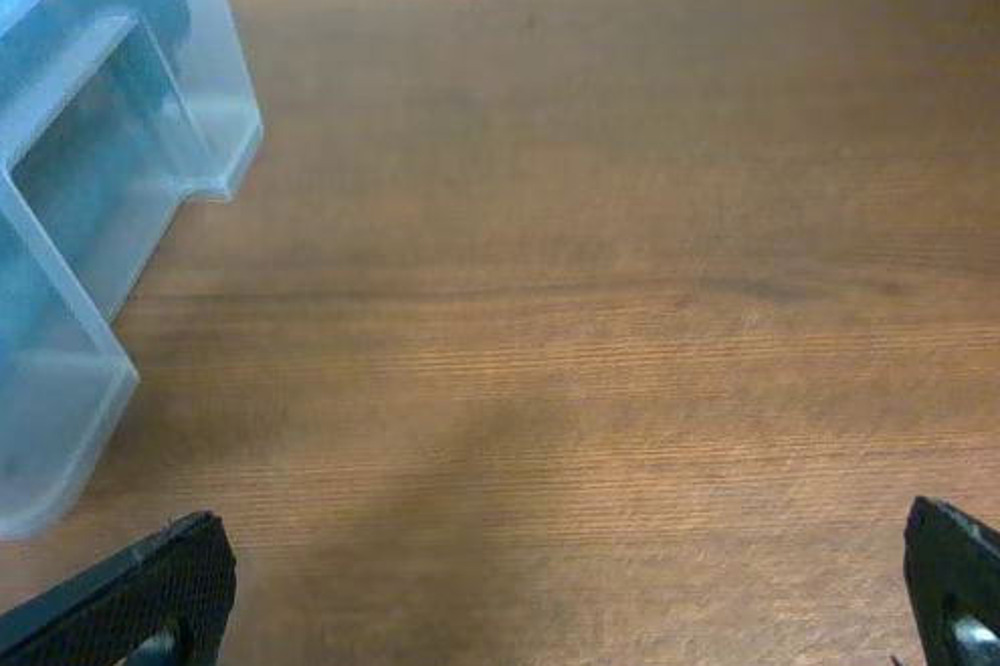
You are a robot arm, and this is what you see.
- Relative to the gripper's current aim, how far over and up or down is the container at pixel column 83, row 116?
A: left 181 millimetres / up 34 millimetres B: left 181 millimetres / down 34 millimetres C: right 181 millimetres / down 34 millimetres D: right 181 millimetres / up 34 millimetres
- A
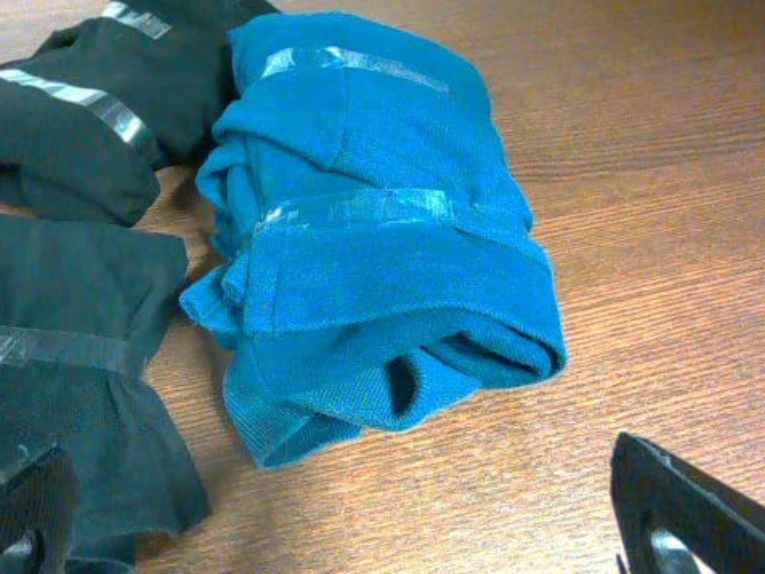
- Relative to the gripper's current aim, how far over and up or down is the black garment at pixel column 47, row 135?
A: left 123 millimetres / down 36 millimetres B: right 123 millimetres / up 36 millimetres C: left 123 millimetres / up 36 millimetres D: right 123 millimetres / down 36 millimetres
- C
